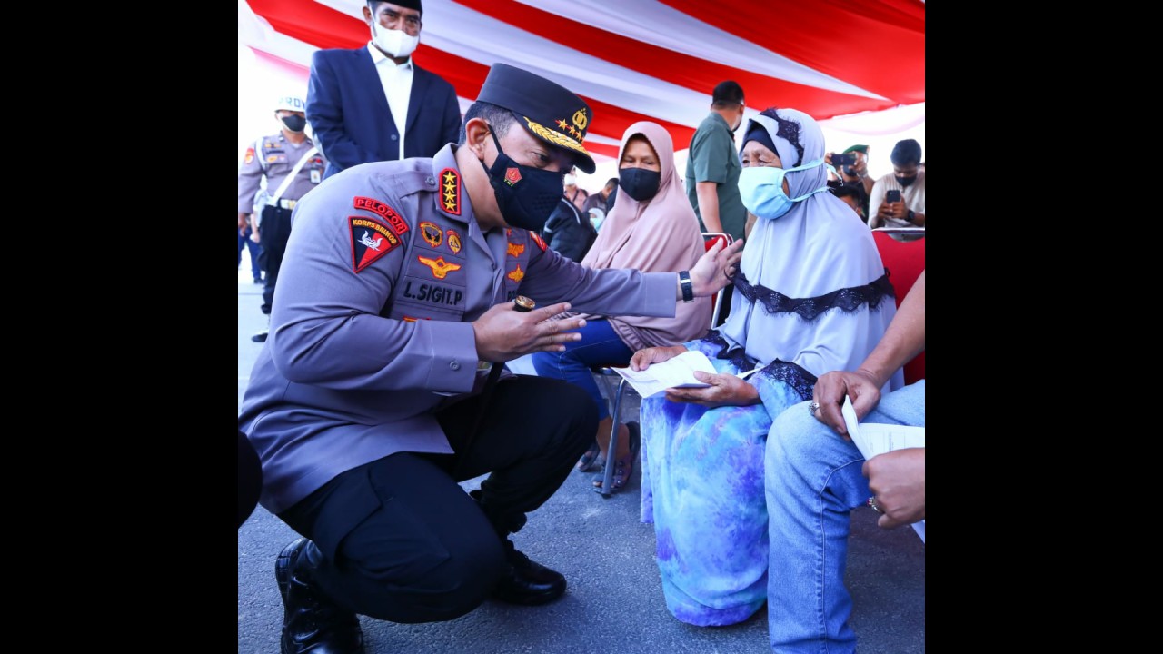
**Which is further off, the white paper card at pixel column 881, row 440 or the black face mask at pixel column 522, row 190?
1: the black face mask
2: the white paper card**
1

**which is deeper the black uniform trousers at pixel column 432, row 517 or the black leather boot at pixel column 520, row 566
1: the black leather boot
2: the black uniform trousers**
1

**camera to the police officer's peaked cap at pixel column 541, row 108 distance pls
1: 1.56 m
2: 3.19 m**
1

